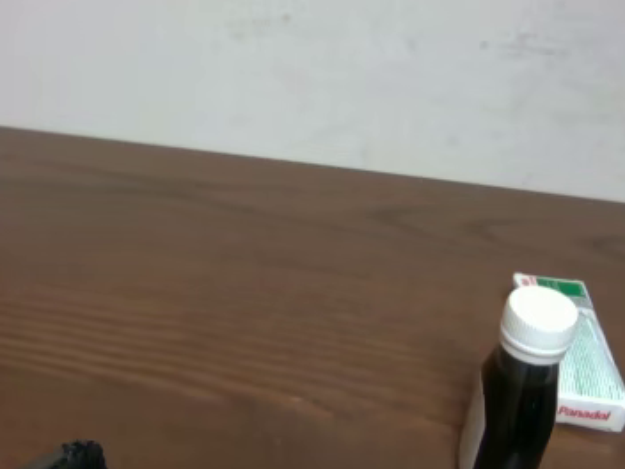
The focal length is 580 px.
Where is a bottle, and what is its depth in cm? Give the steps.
Pixel: (510, 421)
Edges: (476, 389), (554, 412)
Apparent size = √((554 - 476)² + (412 - 389)²) = 81 px
Real size ≈ 3.5 cm
Depth = focal length × real size / apparent size = 580 × 3.5 / 81 = 25.1 cm
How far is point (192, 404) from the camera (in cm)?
32.5
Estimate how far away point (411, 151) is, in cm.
60.6
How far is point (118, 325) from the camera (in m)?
0.377
